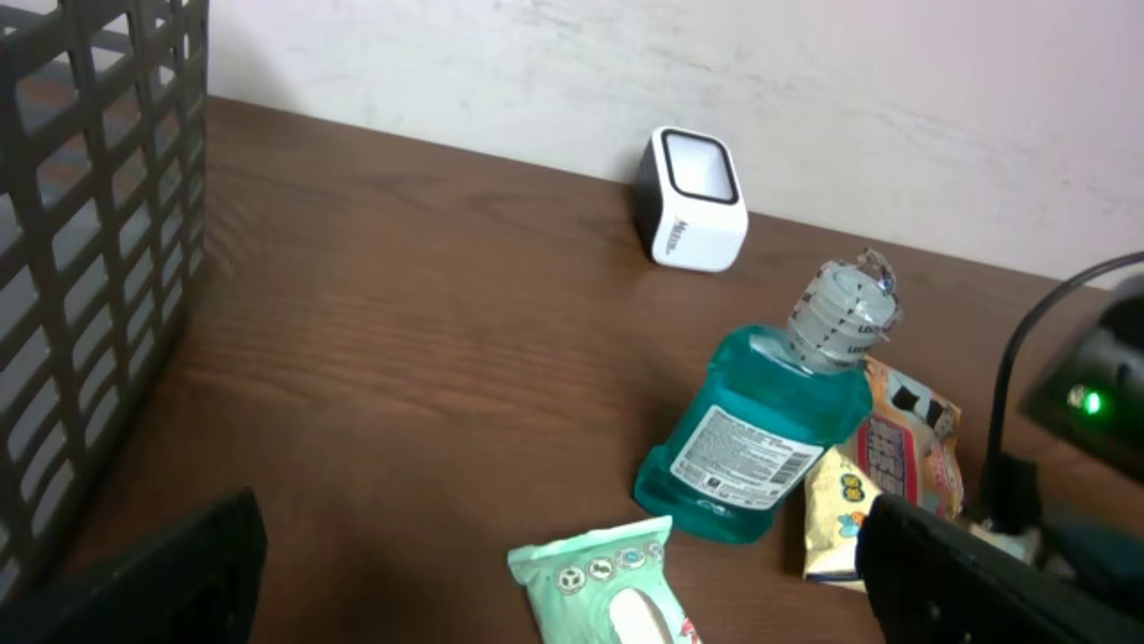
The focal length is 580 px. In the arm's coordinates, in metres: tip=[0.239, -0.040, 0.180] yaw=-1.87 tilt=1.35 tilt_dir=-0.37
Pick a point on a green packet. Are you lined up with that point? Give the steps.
Green packet: pixel (601, 598)
Where the gripper would land if it went straight down: below the image
Error right in the image ≈ 0.062 m
Error up in the image ≈ 0.068 m
Image right, in the arm's axes = (cos(yaw), sin(yaw)) = (cos(-1.87), sin(-1.87)) = (-0.295, -0.956)
Image up, in the arm's axes = (-sin(yaw), cos(yaw)) = (0.956, -0.295)
Move = error right × image right + error up × image up = 0.062 × (-0.295, -0.956) + 0.068 × (0.956, -0.295) = (0.047, -0.079) m
Target = tip + move = (0.239, -0.040) + (0.047, -0.079) = (0.286, -0.119) m
Length of the move = √(0.047² + (-0.079)²) = 0.092 m
Lined up (within 0.02 m)? 0.092 ≥ 0.02, so no
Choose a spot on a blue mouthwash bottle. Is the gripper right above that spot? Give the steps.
Blue mouthwash bottle: pixel (783, 401)
Where the gripper would land if it went straight down: below the image
Error right in the image ≈ 0.121 m
Error up in the image ≈ 0.127 m
Image right, in the arm's axes = (cos(yaw), sin(yaw)) = (cos(-1.87), sin(-1.87)) = (-0.295, -0.956)
Image up, in the arm's axes = (-sin(yaw), cos(yaw)) = (0.956, -0.295)
Move = error right × image right + error up × image up = 0.121 × (-0.295, -0.956) + 0.127 × (0.956, -0.295) = (0.086, -0.153) m
Target = tip + move = (0.239, -0.040) + (0.086, -0.153) = (0.325, -0.193) m
Length of the move = √(0.086² + (-0.153)²) = 0.176 m
Lined up (within 0.02 m)? 0.176 ≥ 0.02, so no
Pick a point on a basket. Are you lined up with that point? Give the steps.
Basket: pixel (68, 355)
Where the gripper would land if it went straight down: below the image
Error right in the image ≈ -0.146 m
Error up in the image ≈ 0.087 m
Image right, in the arm's axes = (cos(yaw), sin(yaw)) = (cos(-1.87), sin(-1.87)) = (-0.295, -0.956)
Image up, in the arm's axes = (-sin(yaw), cos(yaw)) = (0.956, -0.295)
Move = error right × image right + error up × image up = -0.146 × (-0.295, -0.956) + 0.087 × (0.956, -0.295) = (0.126, 0.114) m
Target = tip + move = (0.239, -0.040) + (0.126, 0.114) = (0.365, 0.074) m
Length of the move = √(0.126² + 0.114²) = 0.170 m
Lined up (within 0.02 m)? 0.170 ≥ 0.02, so no
